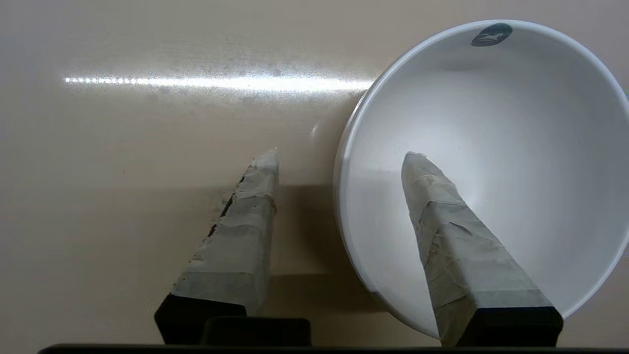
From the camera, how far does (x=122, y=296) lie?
15.2cm

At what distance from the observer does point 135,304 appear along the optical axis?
153 mm

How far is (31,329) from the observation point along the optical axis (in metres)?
0.15

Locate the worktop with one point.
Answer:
(123, 172)

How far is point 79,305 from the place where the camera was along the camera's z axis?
0.15m

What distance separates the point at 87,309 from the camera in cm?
15.1

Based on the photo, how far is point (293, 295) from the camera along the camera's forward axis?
16.4 cm
